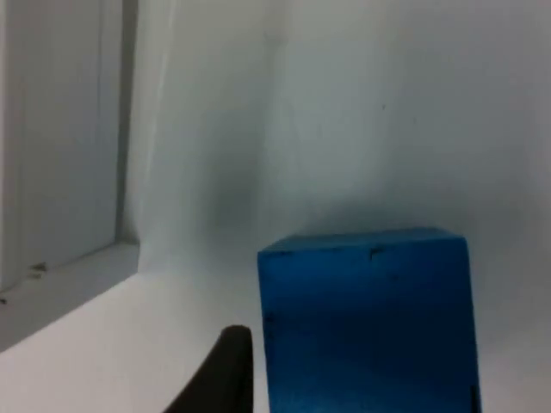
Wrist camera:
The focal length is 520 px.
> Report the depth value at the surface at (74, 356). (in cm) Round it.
19 cm
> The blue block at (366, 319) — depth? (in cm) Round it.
13 cm
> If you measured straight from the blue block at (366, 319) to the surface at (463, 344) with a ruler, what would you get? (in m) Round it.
0.02 m
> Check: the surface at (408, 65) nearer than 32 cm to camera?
Yes
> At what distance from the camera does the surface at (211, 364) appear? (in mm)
95 mm
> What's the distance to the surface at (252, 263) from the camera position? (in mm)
180 mm
